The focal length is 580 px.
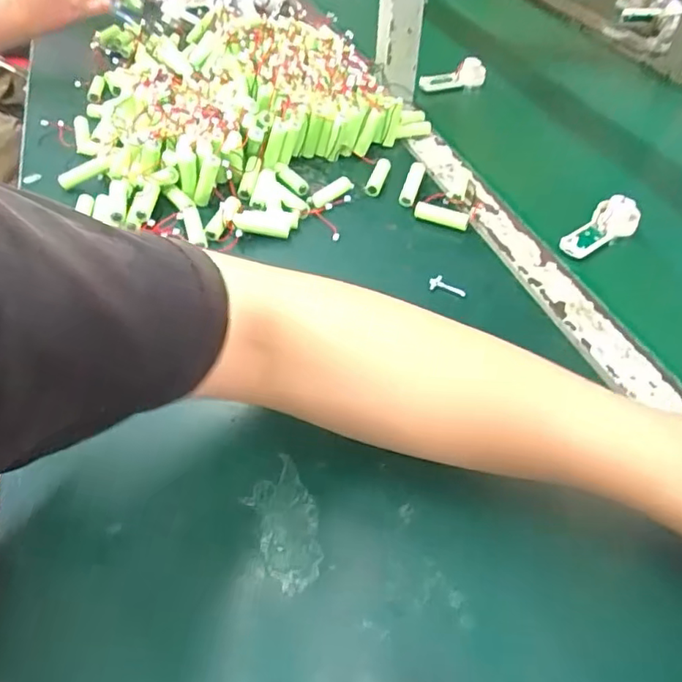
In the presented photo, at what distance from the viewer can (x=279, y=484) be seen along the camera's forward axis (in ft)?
1.139

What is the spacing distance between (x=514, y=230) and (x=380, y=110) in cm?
18.9

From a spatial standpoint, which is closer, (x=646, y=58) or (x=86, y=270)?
(x=86, y=270)

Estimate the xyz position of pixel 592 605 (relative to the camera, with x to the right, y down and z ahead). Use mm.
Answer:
(129, 136, 297)

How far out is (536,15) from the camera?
1.056 meters

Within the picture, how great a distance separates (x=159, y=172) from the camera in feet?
1.759

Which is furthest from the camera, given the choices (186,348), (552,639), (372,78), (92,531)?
(372,78)

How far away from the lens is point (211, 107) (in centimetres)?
55.9

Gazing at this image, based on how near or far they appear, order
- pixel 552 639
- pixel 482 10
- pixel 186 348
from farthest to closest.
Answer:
pixel 482 10, pixel 552 639, pixel 186 348

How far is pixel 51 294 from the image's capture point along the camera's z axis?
8.15 inches

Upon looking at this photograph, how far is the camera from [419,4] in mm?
639

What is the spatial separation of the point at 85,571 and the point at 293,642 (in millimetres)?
123

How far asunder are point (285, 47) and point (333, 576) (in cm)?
60.6

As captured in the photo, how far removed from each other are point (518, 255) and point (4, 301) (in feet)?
1.413

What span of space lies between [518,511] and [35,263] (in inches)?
10.84

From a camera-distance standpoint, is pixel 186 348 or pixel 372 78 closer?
pixel 186 348

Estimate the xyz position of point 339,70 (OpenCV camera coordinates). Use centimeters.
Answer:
(-0.1, -30.1, 64.5)

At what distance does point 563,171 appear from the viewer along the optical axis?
771mm

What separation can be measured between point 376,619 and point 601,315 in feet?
0.981

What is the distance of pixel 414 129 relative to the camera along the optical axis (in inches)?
25.70

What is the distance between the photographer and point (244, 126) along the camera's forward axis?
548 mm

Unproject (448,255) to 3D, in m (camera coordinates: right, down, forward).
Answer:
(0.099, -0.079, 0.529)

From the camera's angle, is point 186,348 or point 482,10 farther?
point 482,10
